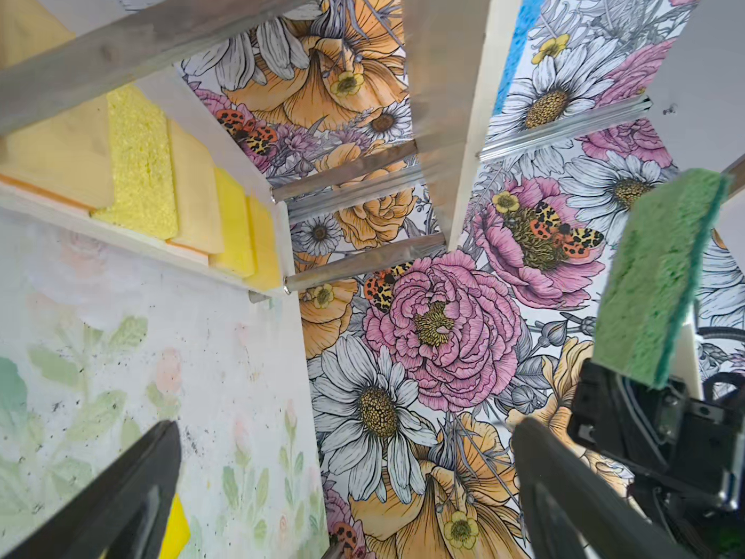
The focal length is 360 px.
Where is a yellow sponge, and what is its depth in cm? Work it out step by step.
Pixel: (235, 261)
Endpoints: (232, 177), (232, 273)
Apparent size = 273 - 177 = 96 px
Real size: about 11.4 cm
Distance from the camera = focal length * real size / apparent size = 360 * 11.4 / 96 = 42.8 cm
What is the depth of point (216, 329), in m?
0.49
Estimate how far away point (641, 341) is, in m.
0.20
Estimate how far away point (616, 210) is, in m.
0.85
